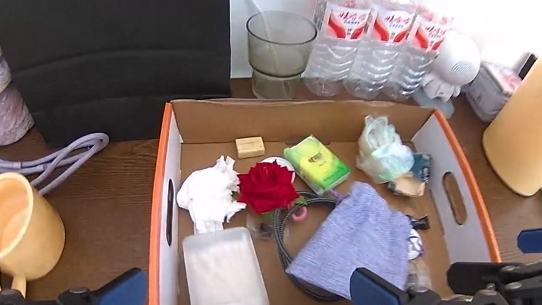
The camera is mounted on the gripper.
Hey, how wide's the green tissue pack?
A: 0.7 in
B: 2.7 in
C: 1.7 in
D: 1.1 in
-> B: 2.7 in
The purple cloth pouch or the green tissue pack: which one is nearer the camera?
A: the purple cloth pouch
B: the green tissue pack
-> A: the purple cloth pouch
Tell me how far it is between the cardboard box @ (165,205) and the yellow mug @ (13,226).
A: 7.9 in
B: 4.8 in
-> A: 7.9 in
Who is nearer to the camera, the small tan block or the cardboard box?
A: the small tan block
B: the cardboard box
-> B: the cardboard box
